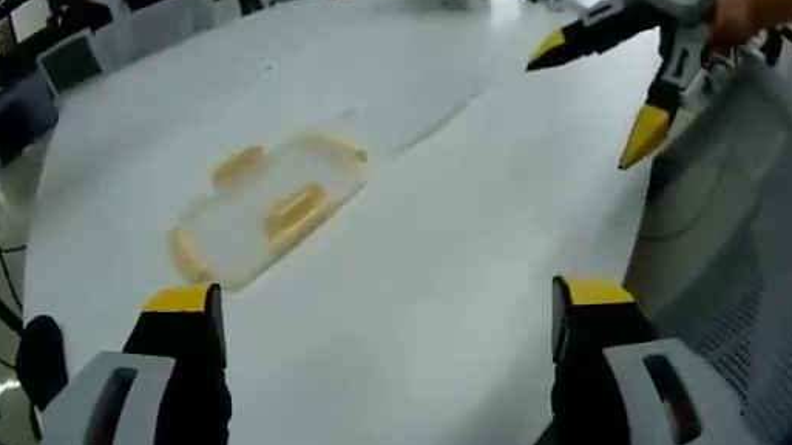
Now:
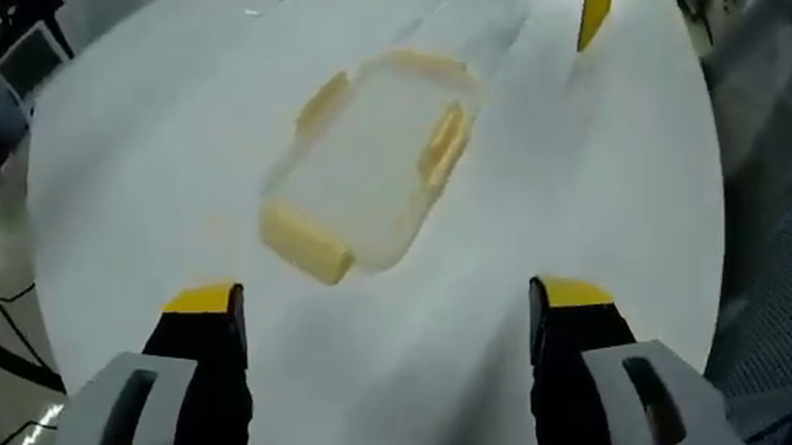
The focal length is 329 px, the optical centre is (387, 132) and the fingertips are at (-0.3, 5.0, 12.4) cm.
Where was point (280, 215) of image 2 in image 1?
[180, 240]
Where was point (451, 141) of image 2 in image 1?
[306, 213]
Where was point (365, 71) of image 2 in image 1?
[285, 147]
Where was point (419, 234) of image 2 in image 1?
[261, 276]
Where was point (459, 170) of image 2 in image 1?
[312, 239]
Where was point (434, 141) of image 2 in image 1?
[281, 210]
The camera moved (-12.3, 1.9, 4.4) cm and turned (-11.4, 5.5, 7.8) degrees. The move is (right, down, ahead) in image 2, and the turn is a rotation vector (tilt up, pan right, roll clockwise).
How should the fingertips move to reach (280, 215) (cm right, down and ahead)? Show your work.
Match in image 1: (180, 240)
Lens distortion: too large to triangulate
Estimated depth ≈ 18.7 cm
Right of the camera ≈ -6.5 cm
Down from the camera ≈ 5.0 cm
From the fingertips = (right, down, depth) - fingertips = (-6.5, 5.0, 18.7) - (-0.3, 5.0, 12.4) = (-6.2, 0.0, 6.3) cm
Between the fingers? no
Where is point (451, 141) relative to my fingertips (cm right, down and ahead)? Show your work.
Match in image 1: (306, 213)
Lens distortion: small
Without the rotation = (306, 213) rotated by (11.4, -5.5, -7.8) degrees = (282, 160)
Shift in x = 282 - 451 = -169 px
Pixels from centre = 282 - 387 = -105 px
Depth = (focal length × move right - pixels from centre × move ahead) / shift = (329 × (-12.3) - (-105) × 4.4) / (-169) = (-4046.7 - (-462)) / (-169) = -3584.7 / (-169) = 21.2 cm
Right of the camera = (x - centre x) × depth / focal length = (451 - 387) × 21.2 / 329 = 4.1 cm
Down from the camera = (y - centre y) × depth / focal length = (141 - 132) × 21.2 / 329 = 0.6 cm
From the fingertips = (right, down, depth) - fingertips = (4.1, 0.6, 21.2) - (-0.3, 5.0, 12.4) = (4.4, -4.4, 8.8) cm
Between the fingers? no
